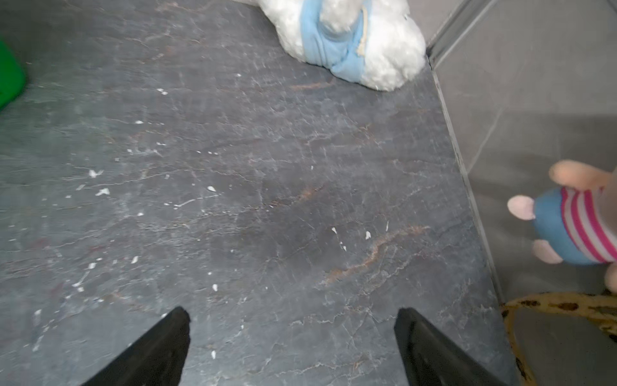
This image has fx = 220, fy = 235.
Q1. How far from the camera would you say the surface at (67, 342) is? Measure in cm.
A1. Approximately 18.9 centimeters.

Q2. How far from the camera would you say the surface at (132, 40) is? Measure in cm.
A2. Approximately 30.6 centimeters.

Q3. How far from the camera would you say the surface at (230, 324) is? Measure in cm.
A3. Approximately 21.9 centimeters.

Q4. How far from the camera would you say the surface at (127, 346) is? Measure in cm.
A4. Approximately 19.6 centimeters.

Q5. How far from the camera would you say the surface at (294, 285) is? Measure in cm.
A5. Approximately 24.4 centimeters.

